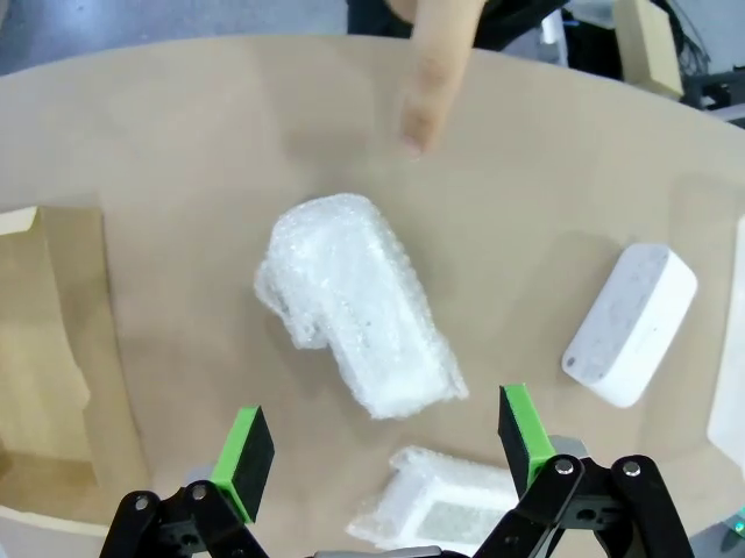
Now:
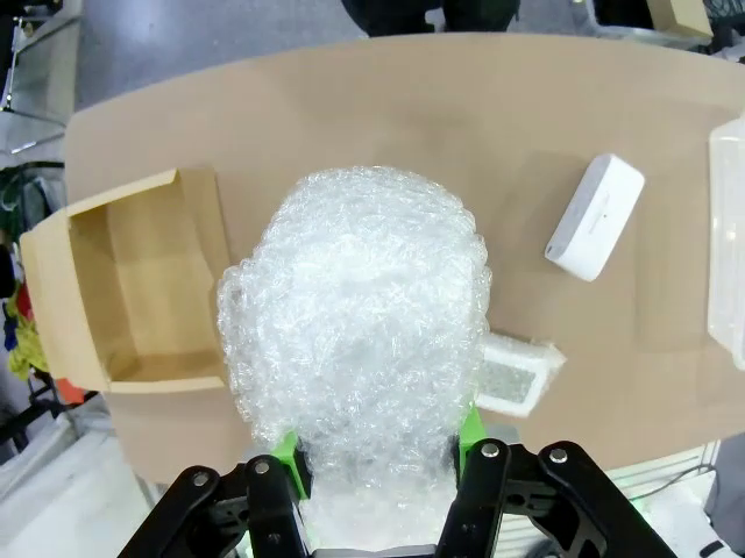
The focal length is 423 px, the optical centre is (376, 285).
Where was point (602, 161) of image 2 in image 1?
[650, 253]
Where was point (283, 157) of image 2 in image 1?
[206, 199]
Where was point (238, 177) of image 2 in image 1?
[134, 222]
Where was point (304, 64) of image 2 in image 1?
[257, 58]
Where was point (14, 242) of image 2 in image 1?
out of view
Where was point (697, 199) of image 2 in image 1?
[717, 293]
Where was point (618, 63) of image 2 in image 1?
[663, 126]
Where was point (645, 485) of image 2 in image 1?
out of view
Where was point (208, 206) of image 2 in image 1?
[87, 267]
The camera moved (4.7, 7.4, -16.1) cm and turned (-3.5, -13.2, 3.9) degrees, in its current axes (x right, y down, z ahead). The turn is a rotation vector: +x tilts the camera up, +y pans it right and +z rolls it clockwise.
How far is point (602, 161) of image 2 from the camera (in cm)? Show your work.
Same point in image 1: (650, 253)
Lens distortion: too large to triangulate
Estimated depth: about 40.6 cm
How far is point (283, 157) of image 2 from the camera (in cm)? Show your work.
Same point in image 1: (206, 199)
Lens distortion: too large to triangulate
Estimated depth: about 47.3 cm
